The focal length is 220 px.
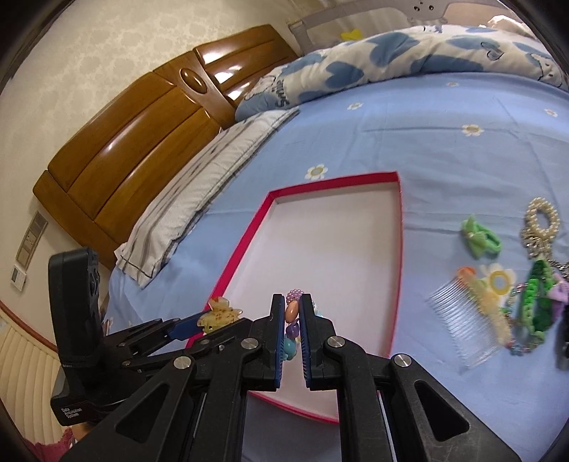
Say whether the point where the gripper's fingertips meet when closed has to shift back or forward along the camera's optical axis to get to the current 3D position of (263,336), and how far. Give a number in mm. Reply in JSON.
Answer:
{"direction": "back", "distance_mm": 47}

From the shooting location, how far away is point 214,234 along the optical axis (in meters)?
0.42

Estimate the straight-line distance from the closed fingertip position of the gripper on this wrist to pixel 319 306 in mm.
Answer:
94

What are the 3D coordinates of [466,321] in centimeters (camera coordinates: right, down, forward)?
(14.8, 6.4, 13.0)

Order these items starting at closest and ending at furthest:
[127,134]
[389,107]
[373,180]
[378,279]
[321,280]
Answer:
1. [378,279]
2. [321,280]
3. [373,180]
4. [389,107]
5. [127,134]

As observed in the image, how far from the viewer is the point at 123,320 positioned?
1.419 ft

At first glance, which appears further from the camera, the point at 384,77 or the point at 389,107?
the point at 384,77

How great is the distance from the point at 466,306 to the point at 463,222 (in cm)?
10.1

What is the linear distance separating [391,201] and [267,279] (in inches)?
7.36

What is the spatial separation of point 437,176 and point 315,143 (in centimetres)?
30.0

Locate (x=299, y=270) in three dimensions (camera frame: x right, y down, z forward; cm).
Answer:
(1.2, 3.1, 25.8)

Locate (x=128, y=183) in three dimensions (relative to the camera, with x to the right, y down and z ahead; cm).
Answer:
(-63.8, -24.3, 67.3)

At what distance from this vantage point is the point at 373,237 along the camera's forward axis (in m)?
0.24

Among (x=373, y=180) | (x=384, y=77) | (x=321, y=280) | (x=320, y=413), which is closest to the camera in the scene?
(x=320, y=413)

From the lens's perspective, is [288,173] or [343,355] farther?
[288,173]

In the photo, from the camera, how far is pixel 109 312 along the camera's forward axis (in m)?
0.54

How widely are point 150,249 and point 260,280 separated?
0.36 meters

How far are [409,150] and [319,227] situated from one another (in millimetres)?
206

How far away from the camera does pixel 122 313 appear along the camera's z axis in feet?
1.47

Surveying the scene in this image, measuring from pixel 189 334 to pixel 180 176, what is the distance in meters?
0.71

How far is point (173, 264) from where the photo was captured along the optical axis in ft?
1.40

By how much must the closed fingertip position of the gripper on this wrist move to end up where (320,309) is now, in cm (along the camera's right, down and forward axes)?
(3.0, 2.9, 8.3)

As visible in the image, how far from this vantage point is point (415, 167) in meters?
0.27

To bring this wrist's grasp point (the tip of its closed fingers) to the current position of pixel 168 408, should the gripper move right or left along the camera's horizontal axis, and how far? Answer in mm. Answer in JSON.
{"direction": "left", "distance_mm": 35}

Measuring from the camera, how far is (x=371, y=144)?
0.36 m

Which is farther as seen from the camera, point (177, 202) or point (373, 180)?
point (177, 202)

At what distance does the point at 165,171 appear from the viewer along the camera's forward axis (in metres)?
0.77
